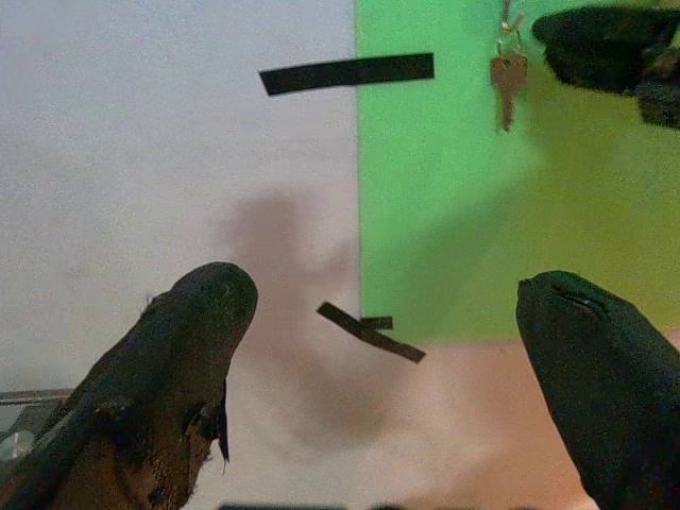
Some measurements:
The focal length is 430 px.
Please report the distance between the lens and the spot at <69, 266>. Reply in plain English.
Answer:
Along the camera's viewing axis, the spot at <69, 266> is 37.3 centimetres out.
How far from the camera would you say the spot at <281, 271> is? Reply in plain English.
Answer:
Along the camera's viewing axis, the spot at <281, 271> is 38.1 centimetres out.
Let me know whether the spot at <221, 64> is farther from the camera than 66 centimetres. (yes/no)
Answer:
No
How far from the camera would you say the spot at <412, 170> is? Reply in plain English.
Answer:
Relative to the camera, the spot at <412, 170> sits at a depth of 33.4 centimetres.
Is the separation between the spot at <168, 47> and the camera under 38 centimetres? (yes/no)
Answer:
Yes
